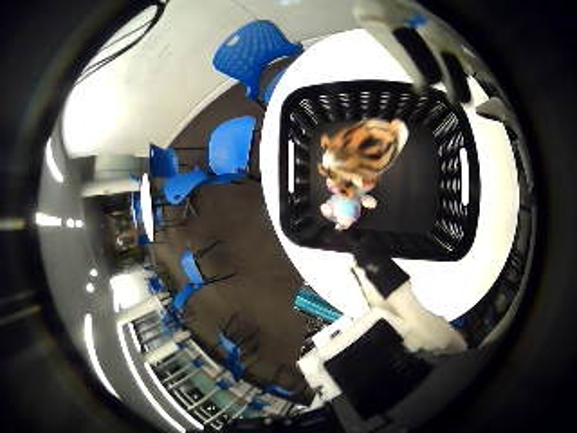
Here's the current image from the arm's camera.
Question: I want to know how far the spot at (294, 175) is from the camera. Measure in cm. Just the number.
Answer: 27.8

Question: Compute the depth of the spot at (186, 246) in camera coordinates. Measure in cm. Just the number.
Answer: 232.5

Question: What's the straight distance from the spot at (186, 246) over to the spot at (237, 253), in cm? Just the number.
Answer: 153.1

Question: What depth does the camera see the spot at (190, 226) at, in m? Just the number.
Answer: 2.160

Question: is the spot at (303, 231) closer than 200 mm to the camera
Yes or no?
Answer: No.

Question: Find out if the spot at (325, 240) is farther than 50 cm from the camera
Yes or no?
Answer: No.

